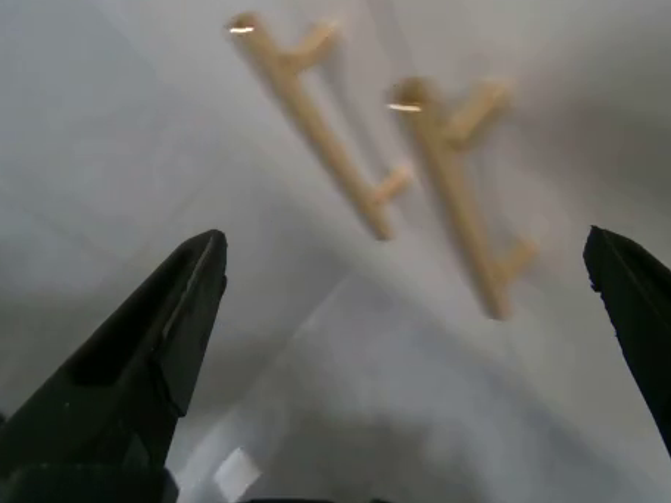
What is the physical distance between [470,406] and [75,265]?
0.579 meters

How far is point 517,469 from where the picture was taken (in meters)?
0.653

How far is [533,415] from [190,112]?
2.040ft

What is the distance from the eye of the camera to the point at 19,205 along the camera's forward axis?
52.9cm

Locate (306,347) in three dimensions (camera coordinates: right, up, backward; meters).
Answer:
(-0.051, -0.182, -0.911)

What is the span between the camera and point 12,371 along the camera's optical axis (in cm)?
63.0

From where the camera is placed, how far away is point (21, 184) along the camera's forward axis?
52.0cm

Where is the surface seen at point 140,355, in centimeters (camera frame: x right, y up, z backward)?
(-3.3, -1.8, -8.6)

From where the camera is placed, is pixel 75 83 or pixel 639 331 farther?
pixel 75 83

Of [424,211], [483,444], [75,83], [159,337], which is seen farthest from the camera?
[483,444]

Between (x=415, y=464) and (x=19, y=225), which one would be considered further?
(x=415, y=464)

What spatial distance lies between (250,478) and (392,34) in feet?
2.777

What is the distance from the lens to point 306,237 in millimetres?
825

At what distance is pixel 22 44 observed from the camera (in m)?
0.462

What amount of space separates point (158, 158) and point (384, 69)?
18.65 inches

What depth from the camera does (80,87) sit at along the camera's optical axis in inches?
20.11

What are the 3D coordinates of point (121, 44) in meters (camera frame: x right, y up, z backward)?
(-0.221, 0.215, -0.516)

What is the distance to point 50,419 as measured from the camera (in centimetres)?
7.2

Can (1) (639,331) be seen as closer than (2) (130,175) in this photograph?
Yes

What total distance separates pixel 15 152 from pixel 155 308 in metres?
0.505

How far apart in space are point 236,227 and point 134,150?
7.57 inches

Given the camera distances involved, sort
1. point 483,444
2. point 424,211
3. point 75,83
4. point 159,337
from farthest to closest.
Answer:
point 483,444 → point 75,83 → point 424,211 → point 159,337

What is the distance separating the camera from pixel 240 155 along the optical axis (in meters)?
0.668
